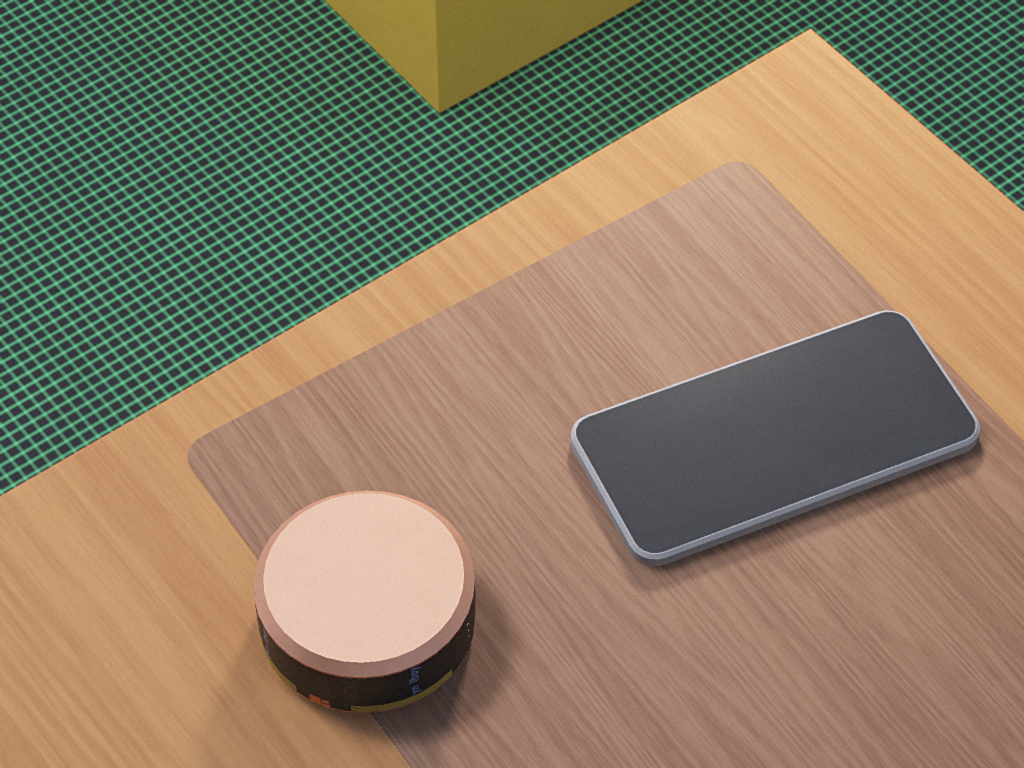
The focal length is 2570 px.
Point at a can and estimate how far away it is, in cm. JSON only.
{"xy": [365, 601], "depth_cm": 98.0}
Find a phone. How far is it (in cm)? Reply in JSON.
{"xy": [772, 437], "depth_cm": 105.9}
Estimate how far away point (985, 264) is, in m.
1.126
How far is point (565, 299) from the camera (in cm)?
111.4
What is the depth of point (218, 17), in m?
2.452
